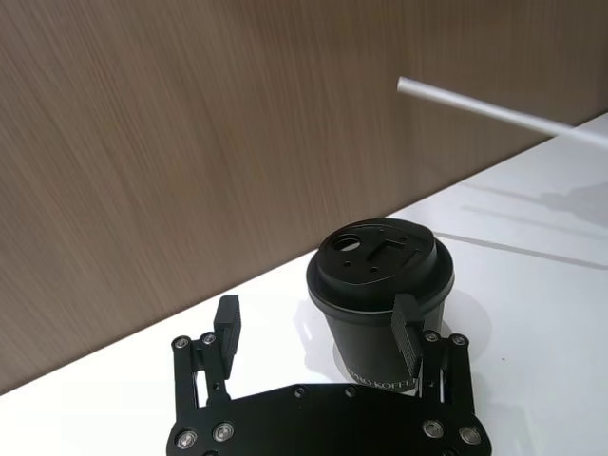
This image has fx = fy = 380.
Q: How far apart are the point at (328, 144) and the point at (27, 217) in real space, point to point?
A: About 27.0 cm.
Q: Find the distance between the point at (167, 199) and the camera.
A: Approximately 32.8 cm.
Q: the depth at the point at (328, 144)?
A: About 39.1 cm.
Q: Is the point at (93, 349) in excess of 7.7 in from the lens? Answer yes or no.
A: yes
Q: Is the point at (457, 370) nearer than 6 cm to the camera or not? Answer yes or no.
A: no
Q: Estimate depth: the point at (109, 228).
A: Depth: 31.2 cm.
